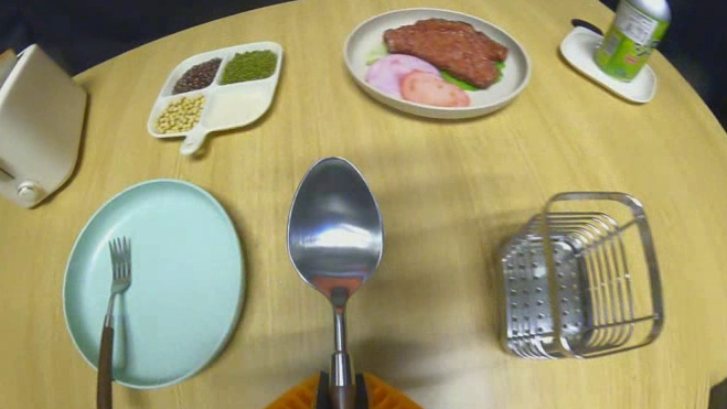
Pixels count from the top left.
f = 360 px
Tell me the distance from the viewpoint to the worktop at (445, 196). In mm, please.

305

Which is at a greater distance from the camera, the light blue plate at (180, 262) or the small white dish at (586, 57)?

small white dish

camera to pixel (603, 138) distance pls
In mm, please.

323

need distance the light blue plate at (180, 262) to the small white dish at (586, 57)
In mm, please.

549

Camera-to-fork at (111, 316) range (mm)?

251

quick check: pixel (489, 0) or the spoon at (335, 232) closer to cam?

spoon at (335, 232)

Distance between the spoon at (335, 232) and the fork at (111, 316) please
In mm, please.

257

